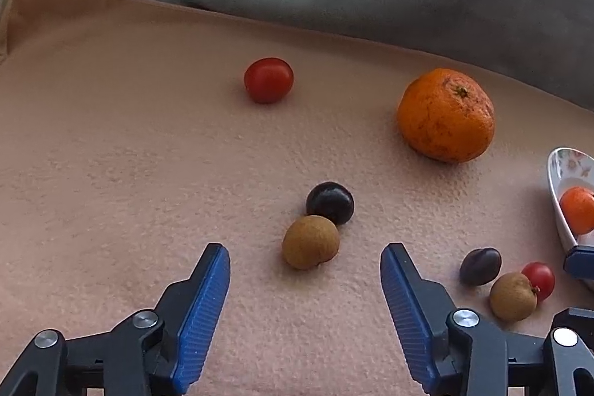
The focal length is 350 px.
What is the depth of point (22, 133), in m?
0.161
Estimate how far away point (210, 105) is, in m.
0.221
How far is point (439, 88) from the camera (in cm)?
22.0
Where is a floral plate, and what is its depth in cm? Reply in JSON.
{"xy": [562, 169], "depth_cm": 25.2}
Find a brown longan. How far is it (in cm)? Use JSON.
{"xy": [311, 242], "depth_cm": 15.6}
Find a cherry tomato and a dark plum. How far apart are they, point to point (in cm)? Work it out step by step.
Cherry tomato: pixel (268, 79), depth ≈ 22.6 cm
Dark plum: pixel (330, 202), depth ≈ 17.6 cm
Gap in the image plane ≈ 8.2 cm
Depth gap = 22.6 − 17.6 = 5.0 cm
Distance = √(gap in the image plane² + depth gap²) = √(8.2² + 5.0²) = 9.6 cm
